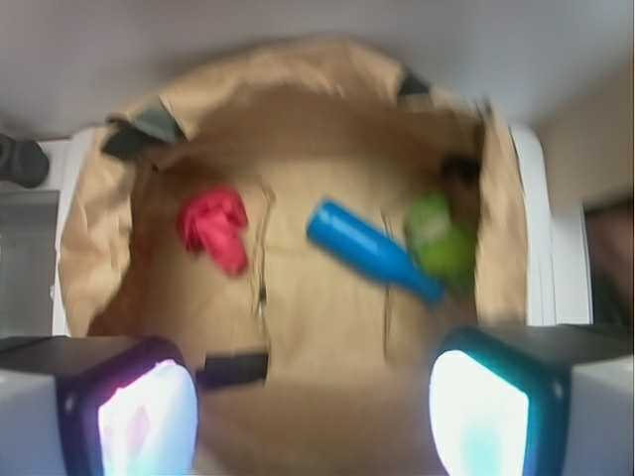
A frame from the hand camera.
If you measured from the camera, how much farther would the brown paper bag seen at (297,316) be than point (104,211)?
0.103 meters

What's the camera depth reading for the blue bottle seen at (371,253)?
0.254 meters

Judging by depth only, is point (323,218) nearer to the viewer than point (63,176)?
Yes

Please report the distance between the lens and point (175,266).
0.273 meters

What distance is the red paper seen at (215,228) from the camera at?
0.236 meters

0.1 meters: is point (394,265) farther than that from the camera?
Yes

